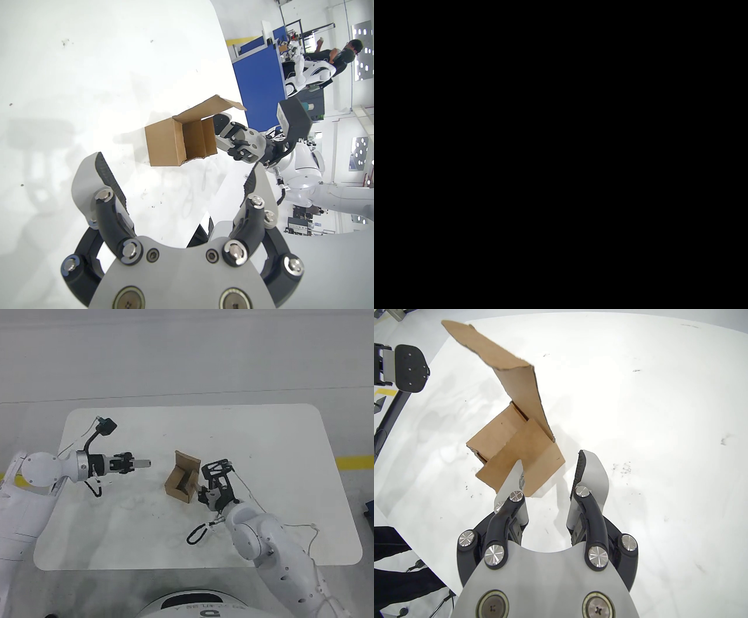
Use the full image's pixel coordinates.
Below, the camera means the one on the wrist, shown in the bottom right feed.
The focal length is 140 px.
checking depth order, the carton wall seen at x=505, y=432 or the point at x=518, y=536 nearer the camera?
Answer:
the point at x=518, y=536
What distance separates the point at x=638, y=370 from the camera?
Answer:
22.4 centimeters
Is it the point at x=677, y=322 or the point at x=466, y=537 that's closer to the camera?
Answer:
the point at x=466, y=537
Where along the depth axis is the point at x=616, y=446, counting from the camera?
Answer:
20.3 centimeters
